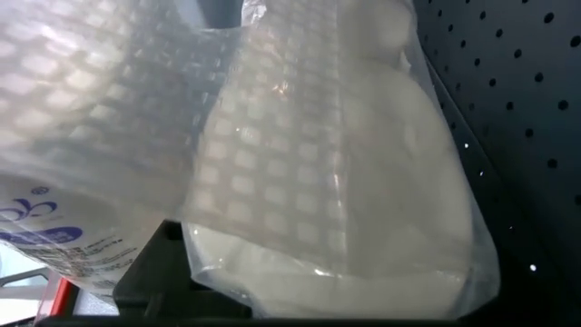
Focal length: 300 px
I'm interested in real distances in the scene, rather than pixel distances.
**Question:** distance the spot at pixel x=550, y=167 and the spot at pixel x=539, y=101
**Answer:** Somewhere around 4.0cm.

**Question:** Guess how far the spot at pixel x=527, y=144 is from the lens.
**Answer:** 18.4cm or so.

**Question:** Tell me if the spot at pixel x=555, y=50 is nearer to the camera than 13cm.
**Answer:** No.

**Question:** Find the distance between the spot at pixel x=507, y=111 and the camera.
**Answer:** About 19.8cm.

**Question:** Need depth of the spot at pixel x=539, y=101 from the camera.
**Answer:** I'd say 17.5cm.

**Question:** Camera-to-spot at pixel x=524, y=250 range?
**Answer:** Approximately 18.3cm.

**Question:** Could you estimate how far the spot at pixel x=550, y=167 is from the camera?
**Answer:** About 17.0cm.

